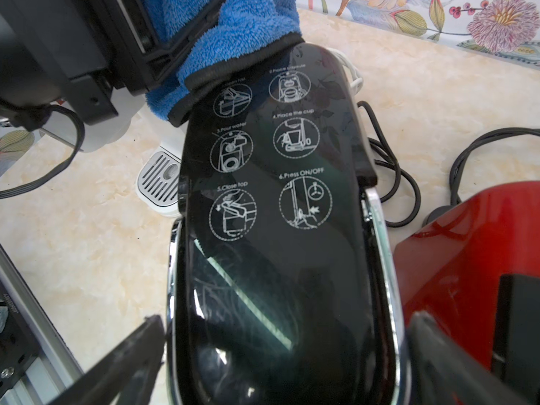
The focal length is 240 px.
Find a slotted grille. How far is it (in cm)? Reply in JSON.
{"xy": [158, 176], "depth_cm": 40.7}
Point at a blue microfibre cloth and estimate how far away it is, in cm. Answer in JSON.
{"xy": [258, 27], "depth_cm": 13.2}
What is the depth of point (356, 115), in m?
0.118
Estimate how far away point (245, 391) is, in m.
0.084
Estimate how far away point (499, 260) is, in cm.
13.1
